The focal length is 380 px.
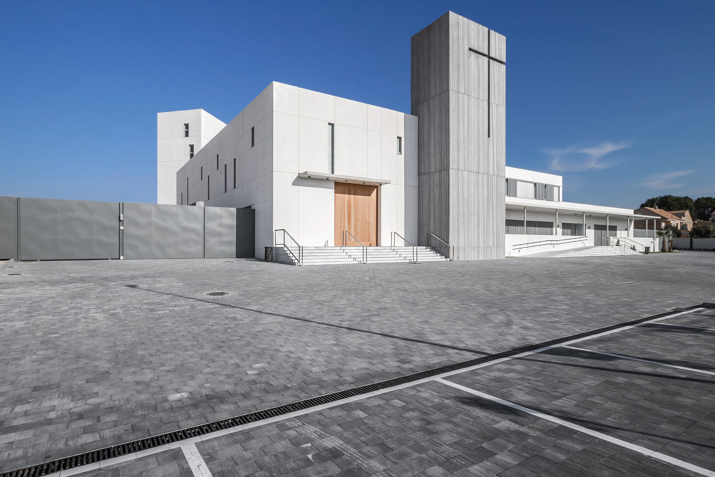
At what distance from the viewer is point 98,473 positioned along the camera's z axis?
8.36 ft

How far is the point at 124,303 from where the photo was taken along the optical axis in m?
8.58

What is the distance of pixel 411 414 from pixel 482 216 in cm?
2479

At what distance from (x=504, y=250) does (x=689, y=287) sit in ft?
48.0

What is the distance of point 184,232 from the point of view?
2402 centimetres

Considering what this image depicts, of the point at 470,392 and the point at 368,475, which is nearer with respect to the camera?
the point at 368,475

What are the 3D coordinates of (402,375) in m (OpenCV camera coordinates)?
(0.54, 1.64, 4.55)

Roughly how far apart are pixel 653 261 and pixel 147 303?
32887 millimetres

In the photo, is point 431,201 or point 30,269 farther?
point 431,201

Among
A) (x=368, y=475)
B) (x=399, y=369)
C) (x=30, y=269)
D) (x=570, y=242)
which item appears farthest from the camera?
(x=570, y=242)

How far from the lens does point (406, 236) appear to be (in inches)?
1065

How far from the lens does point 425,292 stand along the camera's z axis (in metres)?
11.0

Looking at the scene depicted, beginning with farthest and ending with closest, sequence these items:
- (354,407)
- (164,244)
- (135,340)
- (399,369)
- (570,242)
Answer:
(570,242) → (164,244) → (135,340) → (399,369) → (354,407)

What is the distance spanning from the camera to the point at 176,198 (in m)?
49.2

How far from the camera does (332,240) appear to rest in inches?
944

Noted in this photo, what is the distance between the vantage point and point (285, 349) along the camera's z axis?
5.48 metres

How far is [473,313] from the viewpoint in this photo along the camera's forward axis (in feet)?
26.9

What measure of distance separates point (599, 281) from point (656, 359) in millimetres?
10526

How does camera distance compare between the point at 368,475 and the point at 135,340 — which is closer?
the point at 368,475

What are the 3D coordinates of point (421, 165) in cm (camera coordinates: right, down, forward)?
(446, -511, 2734)

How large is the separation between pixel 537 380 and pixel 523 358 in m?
0.87

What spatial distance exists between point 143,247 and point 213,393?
73.1ft

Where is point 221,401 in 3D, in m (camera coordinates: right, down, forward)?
(-1.37, 1.64, 3.74)
